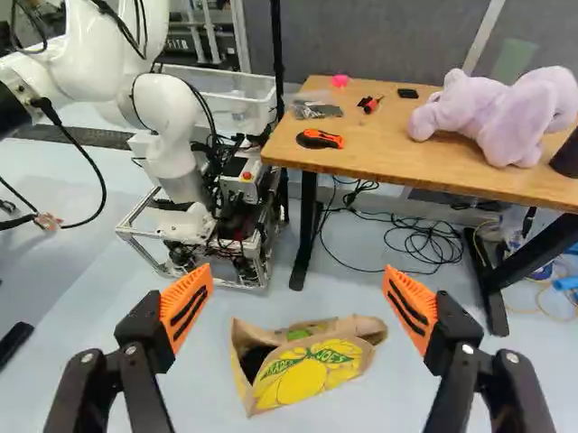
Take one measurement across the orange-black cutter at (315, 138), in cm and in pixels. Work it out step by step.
True size ~ 11.3 cm
Opposite edges: (296, 138), (342, 138)
Size in pixels = 342 - 296 = 46 px
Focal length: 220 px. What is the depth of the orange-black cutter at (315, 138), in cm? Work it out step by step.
Distance from the camera = focal length * true size / size in pixels = 220 * 11.3 / 46 = 54.0 cm
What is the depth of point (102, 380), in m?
0.099
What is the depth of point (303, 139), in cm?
52.8
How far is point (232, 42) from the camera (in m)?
2.322
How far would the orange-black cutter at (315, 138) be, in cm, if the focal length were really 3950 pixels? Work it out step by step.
Distance from the camera = focal length * true size / size in pixels = 3950 * 11.3 / 46 = 970.3 cm
